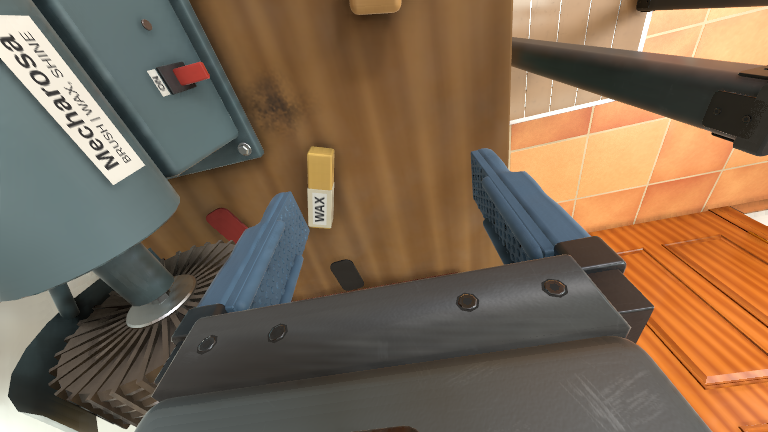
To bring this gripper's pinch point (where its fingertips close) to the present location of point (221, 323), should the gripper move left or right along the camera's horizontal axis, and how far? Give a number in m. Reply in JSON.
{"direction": "left", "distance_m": 0.041}

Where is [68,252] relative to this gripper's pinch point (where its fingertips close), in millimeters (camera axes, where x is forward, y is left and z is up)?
(13, 187, -34)

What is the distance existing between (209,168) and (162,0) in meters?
0.165

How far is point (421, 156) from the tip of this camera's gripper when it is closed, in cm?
22.1

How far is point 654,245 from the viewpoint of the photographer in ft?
4.547

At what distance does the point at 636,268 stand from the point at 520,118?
93.1cm

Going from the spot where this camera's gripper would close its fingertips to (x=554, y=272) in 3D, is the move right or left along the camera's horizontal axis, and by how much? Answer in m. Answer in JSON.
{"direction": "right", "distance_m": 0.037}

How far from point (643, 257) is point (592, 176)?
452 mm

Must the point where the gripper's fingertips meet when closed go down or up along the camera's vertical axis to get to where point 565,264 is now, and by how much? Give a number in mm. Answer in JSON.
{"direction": "down", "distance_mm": 23}

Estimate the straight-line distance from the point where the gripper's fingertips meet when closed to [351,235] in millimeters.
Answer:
283

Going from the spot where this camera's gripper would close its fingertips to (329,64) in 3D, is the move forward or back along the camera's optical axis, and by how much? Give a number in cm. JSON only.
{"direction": "forward", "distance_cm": 14.4}

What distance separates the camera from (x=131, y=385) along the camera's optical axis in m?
0.199

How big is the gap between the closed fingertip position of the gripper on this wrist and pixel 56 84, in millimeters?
194

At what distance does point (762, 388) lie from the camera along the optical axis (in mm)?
881

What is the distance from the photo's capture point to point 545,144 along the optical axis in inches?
49.54

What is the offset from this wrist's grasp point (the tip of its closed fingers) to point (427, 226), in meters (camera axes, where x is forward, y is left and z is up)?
(0.270, -0.066, -0.028)

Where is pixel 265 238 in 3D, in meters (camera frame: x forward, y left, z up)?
(0.117, 0.050, -0.009)

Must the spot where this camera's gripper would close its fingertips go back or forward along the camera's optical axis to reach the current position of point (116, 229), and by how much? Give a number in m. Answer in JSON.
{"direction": "forward", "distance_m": 0.028}

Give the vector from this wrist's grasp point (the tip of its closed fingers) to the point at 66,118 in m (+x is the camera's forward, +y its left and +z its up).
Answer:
(0.006, 0.180, 0.043)

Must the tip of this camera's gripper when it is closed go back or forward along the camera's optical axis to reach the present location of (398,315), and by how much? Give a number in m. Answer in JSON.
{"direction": "back", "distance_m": 0.092}
